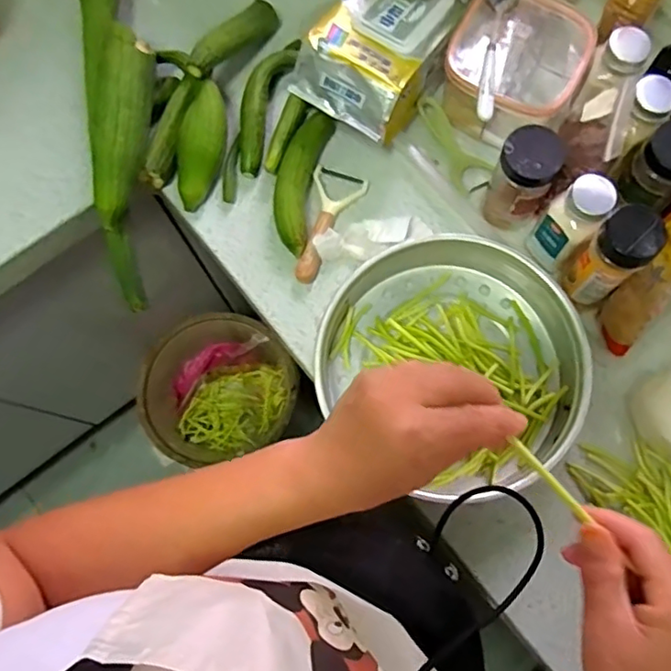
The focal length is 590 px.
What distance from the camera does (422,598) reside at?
1.426ft

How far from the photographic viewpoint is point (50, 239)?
0.685 m

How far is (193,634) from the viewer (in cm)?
24.6

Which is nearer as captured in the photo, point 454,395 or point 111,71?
point 454,395

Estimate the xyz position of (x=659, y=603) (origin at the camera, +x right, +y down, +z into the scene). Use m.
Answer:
(0.162, 0.134, 0.278)

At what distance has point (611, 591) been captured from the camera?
289 millimetres

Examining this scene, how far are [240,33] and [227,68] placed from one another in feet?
0.175

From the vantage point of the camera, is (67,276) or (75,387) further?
(75,387)

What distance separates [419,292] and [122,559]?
1.337 ft

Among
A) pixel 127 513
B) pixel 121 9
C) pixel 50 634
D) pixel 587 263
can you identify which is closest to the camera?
pixel 50 634

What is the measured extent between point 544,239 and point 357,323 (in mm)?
210

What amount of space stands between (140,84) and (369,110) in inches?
9.64

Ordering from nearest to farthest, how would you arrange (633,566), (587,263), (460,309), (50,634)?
(50,634)
(633,566)
(587,263)
(460,309)

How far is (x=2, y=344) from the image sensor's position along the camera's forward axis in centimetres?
78.4

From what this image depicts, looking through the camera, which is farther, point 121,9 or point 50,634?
point 121,9

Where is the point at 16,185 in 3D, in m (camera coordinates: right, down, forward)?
(-0.353, -0.166, 0.683)

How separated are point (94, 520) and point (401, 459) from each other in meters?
0.193

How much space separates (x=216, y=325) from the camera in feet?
3.823

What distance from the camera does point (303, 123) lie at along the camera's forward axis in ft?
2.226

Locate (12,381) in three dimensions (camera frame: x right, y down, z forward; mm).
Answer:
(-466, 69, 872)

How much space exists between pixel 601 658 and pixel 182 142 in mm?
598

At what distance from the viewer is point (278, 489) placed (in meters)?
0.336

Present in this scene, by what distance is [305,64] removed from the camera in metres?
0.611
